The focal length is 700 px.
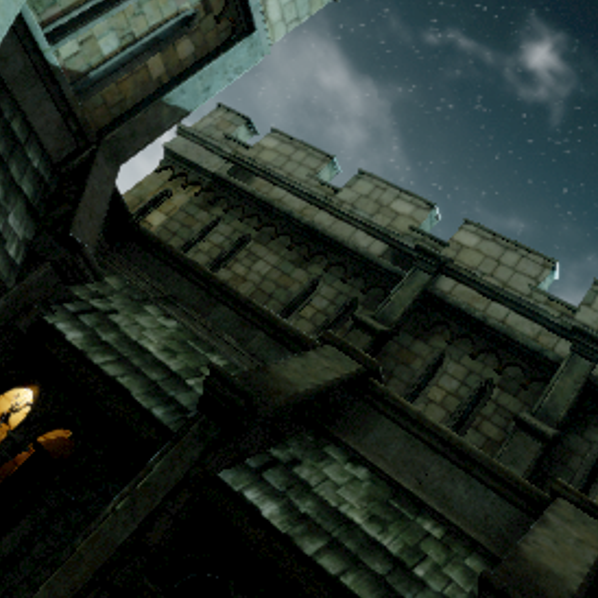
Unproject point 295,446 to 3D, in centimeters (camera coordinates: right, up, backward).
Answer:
(1, -169, -901)

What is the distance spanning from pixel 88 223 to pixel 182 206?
23.6ft

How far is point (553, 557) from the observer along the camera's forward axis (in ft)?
23.8

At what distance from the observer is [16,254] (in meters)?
9.60

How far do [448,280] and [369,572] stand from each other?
302 inches

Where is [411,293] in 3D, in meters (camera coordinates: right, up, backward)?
(2.30, 0.18, -14.10)

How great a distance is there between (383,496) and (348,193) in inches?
350

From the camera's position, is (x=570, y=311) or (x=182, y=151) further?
(x=182, y=151)

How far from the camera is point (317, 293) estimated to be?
14948mm

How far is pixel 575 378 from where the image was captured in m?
12.4

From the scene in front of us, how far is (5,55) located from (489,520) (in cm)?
846

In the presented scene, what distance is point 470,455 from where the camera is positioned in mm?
8867

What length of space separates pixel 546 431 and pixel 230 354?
17.3ft

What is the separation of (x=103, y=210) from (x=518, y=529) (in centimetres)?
707

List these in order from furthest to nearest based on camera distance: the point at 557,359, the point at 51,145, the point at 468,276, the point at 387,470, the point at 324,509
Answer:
the point at 468,276, the point at 557,359, the point at 51,145, the point at 387,470, the point at 324,509

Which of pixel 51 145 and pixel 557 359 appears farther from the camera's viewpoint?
pixel 557 359

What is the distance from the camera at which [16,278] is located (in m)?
9.60

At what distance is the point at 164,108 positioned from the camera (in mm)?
11374

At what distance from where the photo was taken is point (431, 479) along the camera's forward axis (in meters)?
8.98

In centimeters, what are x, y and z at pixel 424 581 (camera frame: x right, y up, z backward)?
(131, -275, -761)

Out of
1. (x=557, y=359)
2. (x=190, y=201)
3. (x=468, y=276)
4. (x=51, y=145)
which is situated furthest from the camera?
(x=190, y=201)

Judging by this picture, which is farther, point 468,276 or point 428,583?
point 468,276

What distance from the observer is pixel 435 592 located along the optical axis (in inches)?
296
